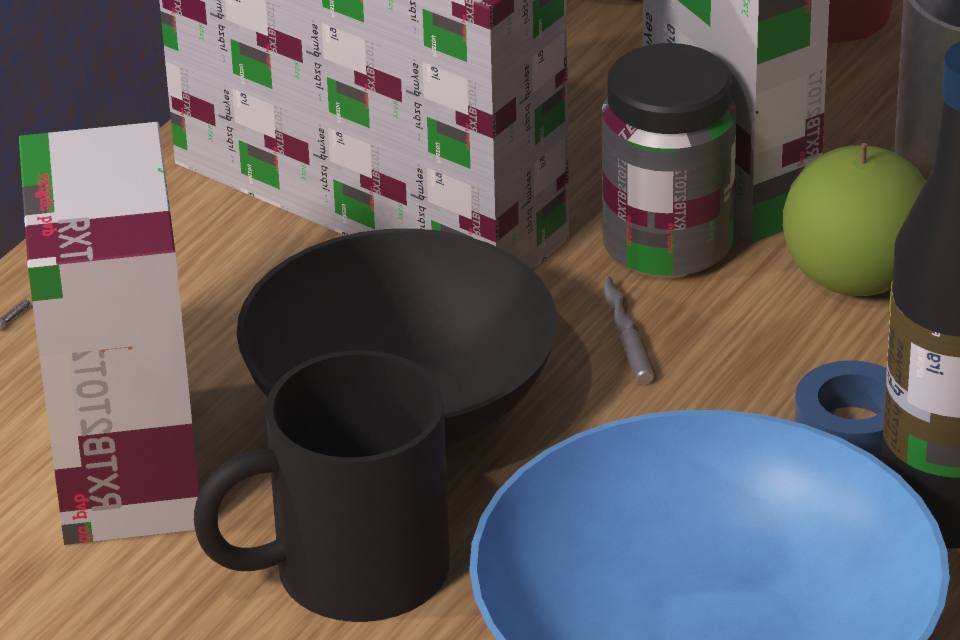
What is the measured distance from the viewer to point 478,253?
157.7cm

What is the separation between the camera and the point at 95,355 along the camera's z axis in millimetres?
1424

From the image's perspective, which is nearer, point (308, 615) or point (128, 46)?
point (308, 615)

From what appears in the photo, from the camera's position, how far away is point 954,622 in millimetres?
1432

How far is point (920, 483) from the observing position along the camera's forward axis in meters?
1.45

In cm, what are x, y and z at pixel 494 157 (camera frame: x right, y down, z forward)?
(0.7, -7.4, 156.5)

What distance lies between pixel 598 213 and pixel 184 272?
0.668 ft

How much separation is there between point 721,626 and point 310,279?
275 mm

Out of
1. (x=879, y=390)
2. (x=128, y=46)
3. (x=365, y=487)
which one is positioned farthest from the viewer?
(x=128, y=46)

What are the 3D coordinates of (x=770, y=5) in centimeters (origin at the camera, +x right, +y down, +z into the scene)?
(13.3, -14.4, 156.7)

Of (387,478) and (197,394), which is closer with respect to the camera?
(387,478)

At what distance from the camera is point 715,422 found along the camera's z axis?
1474 mm

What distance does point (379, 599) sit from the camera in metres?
1.44

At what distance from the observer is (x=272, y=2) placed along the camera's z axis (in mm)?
1602

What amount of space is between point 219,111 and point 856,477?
0.40 metres

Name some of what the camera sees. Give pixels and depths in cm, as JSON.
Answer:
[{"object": "jar", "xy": [668, 160], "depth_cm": 157.8}, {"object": "box", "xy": [109, 331], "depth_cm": 141.8}]

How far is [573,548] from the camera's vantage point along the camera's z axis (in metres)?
1.45

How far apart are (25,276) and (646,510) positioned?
13.80 inches
